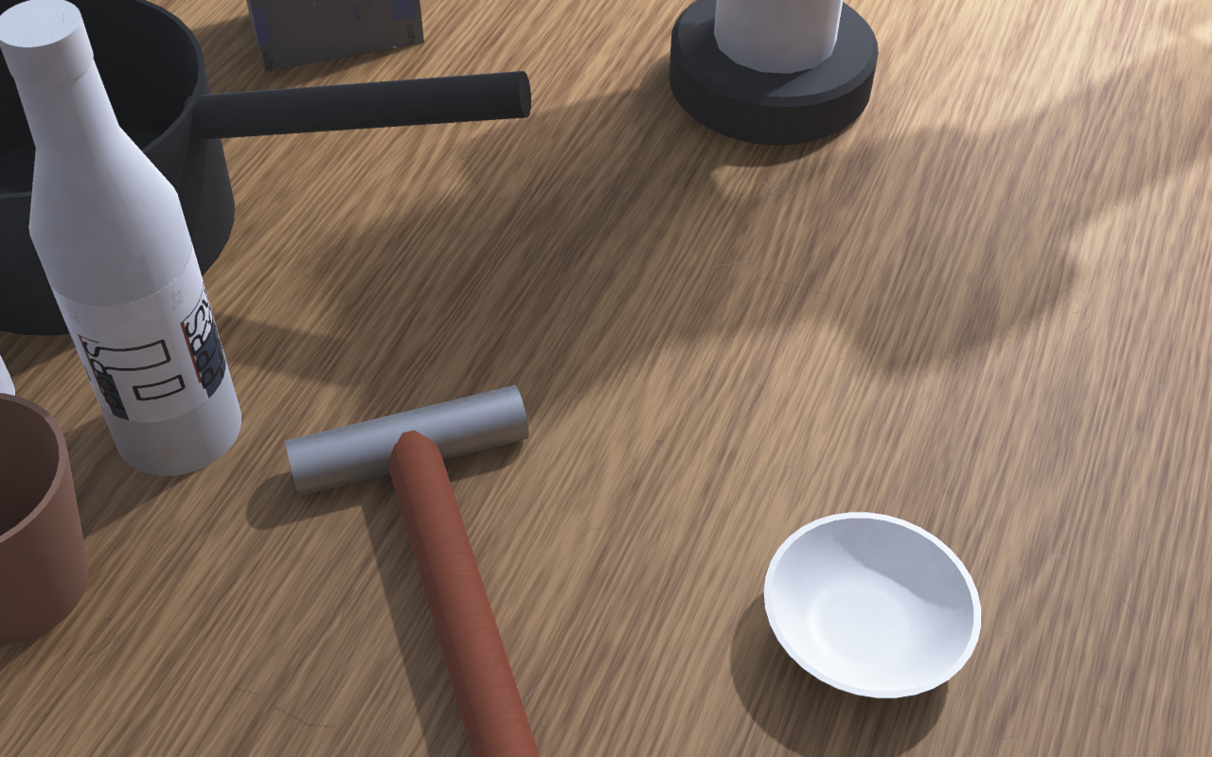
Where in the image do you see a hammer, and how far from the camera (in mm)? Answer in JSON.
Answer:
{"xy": [438, 539], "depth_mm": 605}

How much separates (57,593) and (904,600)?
1.191 feet

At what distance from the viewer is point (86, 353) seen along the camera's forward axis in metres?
0.600

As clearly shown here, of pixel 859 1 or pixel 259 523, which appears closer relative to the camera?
pixel 259 523

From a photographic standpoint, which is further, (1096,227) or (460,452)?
(1096,227)

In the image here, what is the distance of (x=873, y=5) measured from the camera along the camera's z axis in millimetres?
916

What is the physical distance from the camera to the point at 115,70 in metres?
0.788

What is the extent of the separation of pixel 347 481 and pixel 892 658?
10.08 inches

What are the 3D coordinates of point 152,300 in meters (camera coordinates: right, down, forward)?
(-0.187, -0.032, 0.578)

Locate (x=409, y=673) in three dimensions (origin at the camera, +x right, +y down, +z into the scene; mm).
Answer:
(-83, 125, 591)

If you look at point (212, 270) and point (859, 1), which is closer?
point (212, 270)

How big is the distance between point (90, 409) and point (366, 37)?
30.9 centimetres

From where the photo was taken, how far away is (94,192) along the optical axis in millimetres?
540

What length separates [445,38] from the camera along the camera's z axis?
34.92 inches

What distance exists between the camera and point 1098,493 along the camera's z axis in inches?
25.88

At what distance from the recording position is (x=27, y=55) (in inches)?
19.53

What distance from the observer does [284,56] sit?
2.814 ft

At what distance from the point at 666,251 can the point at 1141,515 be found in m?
0.277
